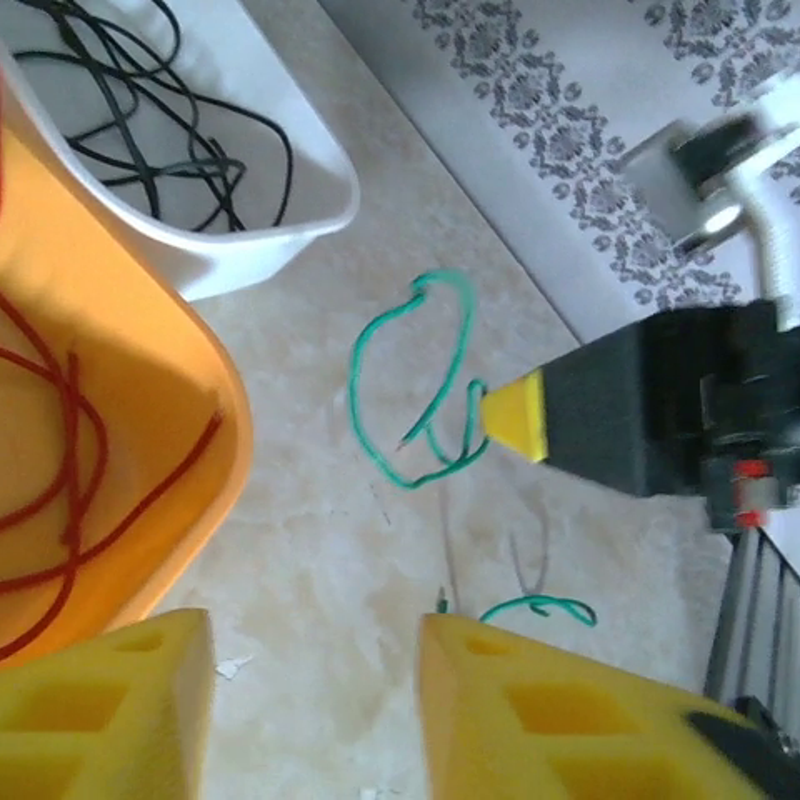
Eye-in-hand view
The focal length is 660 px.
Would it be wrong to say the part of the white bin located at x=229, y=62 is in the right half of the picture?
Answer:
yes
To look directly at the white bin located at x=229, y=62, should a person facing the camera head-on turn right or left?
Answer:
right
